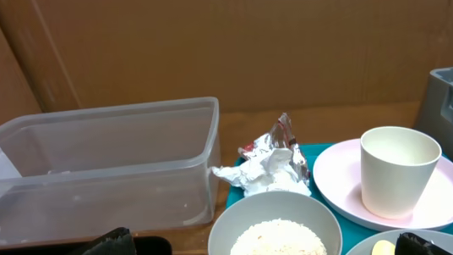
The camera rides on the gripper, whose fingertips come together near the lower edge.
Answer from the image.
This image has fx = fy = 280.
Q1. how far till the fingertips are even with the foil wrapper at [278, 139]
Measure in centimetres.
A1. 30.8 centimetres

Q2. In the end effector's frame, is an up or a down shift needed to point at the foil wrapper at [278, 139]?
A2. down

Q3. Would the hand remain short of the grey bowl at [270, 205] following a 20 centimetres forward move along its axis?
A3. nope

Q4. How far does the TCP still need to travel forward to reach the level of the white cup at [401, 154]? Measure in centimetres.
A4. 21.0 centimetres

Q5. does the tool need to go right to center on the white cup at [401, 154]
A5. yep

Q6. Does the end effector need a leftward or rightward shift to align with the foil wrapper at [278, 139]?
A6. right

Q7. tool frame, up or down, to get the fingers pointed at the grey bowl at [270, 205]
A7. down

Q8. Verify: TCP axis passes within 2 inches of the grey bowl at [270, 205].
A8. nope

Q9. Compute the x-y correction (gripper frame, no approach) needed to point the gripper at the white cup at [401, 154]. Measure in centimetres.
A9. 15.7 centimetres to the right / 7.7 centimetres down

